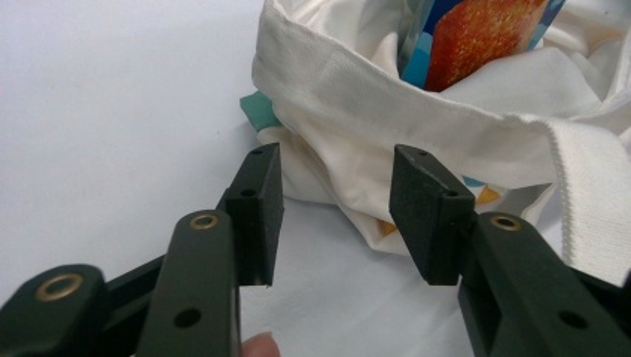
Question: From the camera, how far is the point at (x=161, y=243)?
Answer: The z-distance from the camera to the point at (x=161, y=243) is 0.169 m.

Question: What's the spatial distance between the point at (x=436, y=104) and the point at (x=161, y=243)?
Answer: Taking depth into account, the point at (x=436, y=104) and the point at (x=161, y=243) are 0.149 m apart.

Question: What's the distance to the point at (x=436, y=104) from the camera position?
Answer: From the viewpoint of this photo, the point at (x=436, y=104) is 0.124 m away.

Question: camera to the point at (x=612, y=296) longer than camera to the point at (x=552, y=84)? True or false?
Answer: False.

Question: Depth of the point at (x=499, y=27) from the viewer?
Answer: The depth of the point at (x=499, y=27) is 0.173 m.

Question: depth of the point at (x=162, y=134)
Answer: From the look of it, the point at (x=162, y=134) is 0.211 m from the camera.

